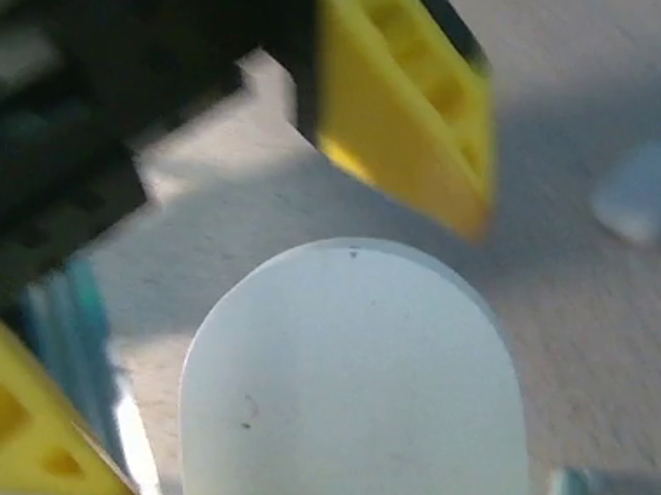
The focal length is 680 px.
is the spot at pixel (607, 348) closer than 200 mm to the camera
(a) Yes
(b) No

b

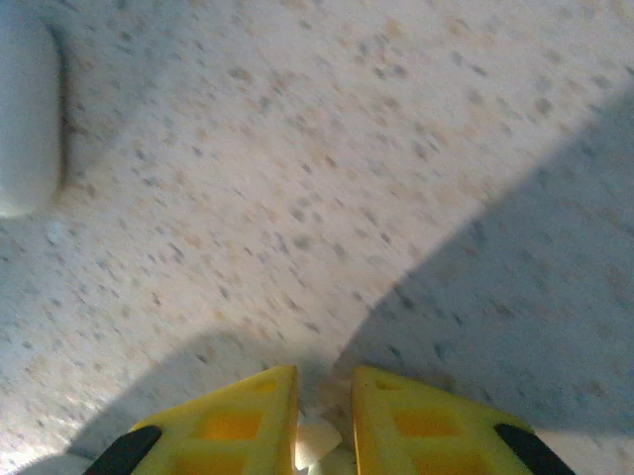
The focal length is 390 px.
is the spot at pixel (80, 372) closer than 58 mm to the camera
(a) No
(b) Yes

a

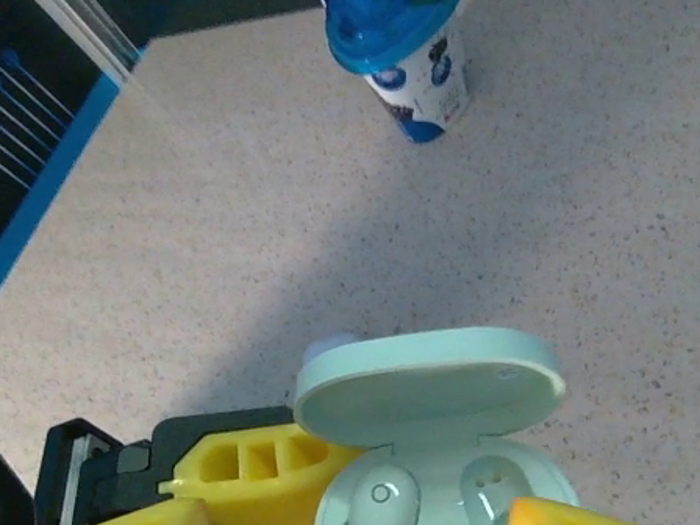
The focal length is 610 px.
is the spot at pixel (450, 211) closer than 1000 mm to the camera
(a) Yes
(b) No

a

